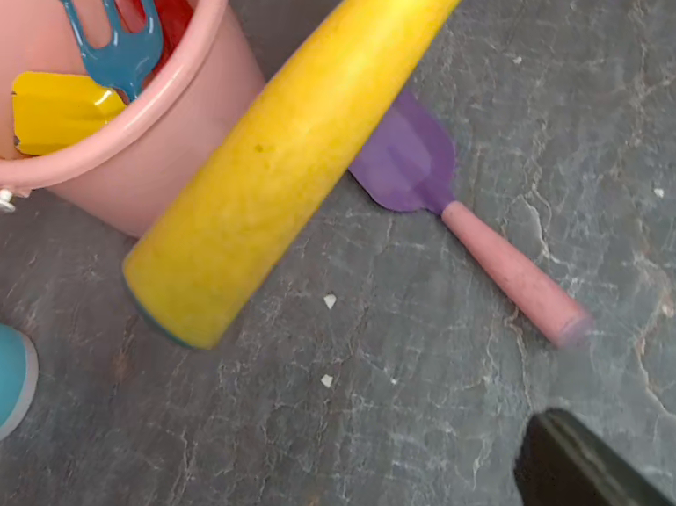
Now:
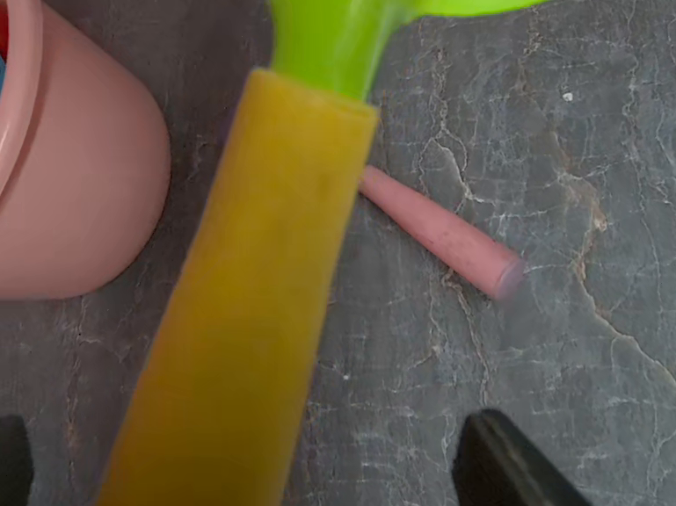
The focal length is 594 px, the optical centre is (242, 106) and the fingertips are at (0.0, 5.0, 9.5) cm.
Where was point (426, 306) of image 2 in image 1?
[485, 339]
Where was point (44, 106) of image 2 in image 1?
[206, 62]
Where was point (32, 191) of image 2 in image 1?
[166, 132]
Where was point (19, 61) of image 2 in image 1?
[207, 11]
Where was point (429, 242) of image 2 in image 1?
[503, 280]
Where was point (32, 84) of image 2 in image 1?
[210, 36]
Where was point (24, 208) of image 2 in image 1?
[157, 143]
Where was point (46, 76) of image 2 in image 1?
[216, 36]
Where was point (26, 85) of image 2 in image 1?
[208, 32]
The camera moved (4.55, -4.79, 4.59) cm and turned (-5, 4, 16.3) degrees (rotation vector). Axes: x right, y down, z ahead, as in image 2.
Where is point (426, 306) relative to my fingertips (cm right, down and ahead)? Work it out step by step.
Match in image 1: (485, 339)
Lens distortion: small
Without the rotation = (485, 339) rotated by (5, -4, -16.3) degrees = (478, 209)
Disparity in y = 209 - 306 = -97 px
Pixels from centre = 209 - 106 = 103 px
Depth = (focal length × move down - pixels from centre × move ahead) / disparity = (594 × (-4.79) - 103 × 4.59) / (-97) = (-2845.26 - 472.77) / (-97) = -3318.03 / (-97) = 34.2 cm
Right of the camera ≈ 10.6 cm
Down from the camera ≈ 10.8 cm
From the fingertips = (right, down, depth) - fingertips = (10.6, 10.8, 34.2) - (0.0, 5.0, 9.5) = (10.6, 5.8, 24.7) cm
Is that point where the fingertips would close? no
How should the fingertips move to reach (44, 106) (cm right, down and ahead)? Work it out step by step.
Match in image 1: (206, 62)
Lens distortion: small
Without the rotation = (206, 62) rotated by (5, -4, -16.3) degrees = (146, 28)
Disparity in x = 146 - 44 = 102 px
Pixels from centre = 146 - 242 = -96 px
Depth = (focal length × move right - pixels from centre × move ahead) / disparity = (594 × 4.55 - (-96) × 4.59) / 102 = (2702.7 - (-440.64)) / 102 = 3143.34 / 102 = 30.8 cm
Right of the camera = (x - centre x) × depth / focal length = (44 - 242) × 30.8 / 594 = -10.3 cm
Down from the camera = (y - centre y) × depth / focal length = (106 - 106) × 30.8 / 594 = 0.0 cm
From the fingertips = (right, down, depth) - fingertips = (-10.3, 0.0, 30.8) - (0.0, 5.0, 9.5) = (-10.3, -5.0, 21.3) cm
Is that point where the fingertips would close? no
